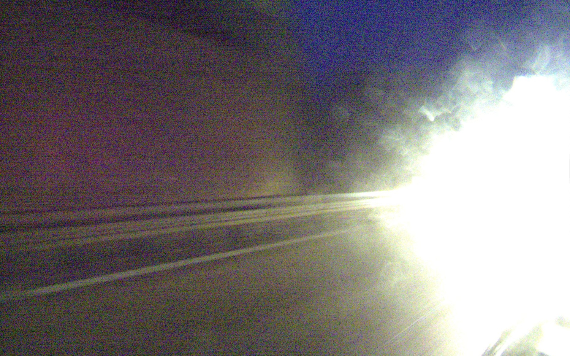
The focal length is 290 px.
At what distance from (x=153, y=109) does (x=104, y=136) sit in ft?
3.65

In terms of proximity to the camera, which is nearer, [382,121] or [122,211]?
[122,211]

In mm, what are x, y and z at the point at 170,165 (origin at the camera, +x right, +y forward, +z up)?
(-2377, 6324, 186)

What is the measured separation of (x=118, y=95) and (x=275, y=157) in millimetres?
4176

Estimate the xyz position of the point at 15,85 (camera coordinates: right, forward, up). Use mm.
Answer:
(-4283, 4755, 1387)

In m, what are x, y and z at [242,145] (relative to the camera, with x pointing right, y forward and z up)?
(-1.00, 7.58, 0.72)

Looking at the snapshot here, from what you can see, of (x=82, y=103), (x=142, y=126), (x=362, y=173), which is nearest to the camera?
(x=82, y=103)

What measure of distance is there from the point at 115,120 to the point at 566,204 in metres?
21.2

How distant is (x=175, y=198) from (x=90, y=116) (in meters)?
2.15

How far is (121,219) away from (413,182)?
17447 mm

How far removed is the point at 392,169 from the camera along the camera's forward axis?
1996 cm

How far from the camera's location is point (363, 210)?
12299 millimetres

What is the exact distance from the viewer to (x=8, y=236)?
4189 mm

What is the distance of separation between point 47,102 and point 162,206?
2.55 meters

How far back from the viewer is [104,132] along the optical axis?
5.57 meters

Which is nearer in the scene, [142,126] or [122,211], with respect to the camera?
[122,211]

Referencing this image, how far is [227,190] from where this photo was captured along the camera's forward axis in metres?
7.23

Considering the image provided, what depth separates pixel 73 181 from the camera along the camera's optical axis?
5.18 meters

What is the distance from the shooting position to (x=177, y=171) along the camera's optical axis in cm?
643

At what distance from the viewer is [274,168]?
8286 mm

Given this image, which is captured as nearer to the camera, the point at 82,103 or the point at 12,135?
the point at 12,135

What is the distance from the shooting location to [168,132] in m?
6.33

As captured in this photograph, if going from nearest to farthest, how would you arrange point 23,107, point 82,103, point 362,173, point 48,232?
point 48,232 → point 23,107 → point 82,103 → point 362,173
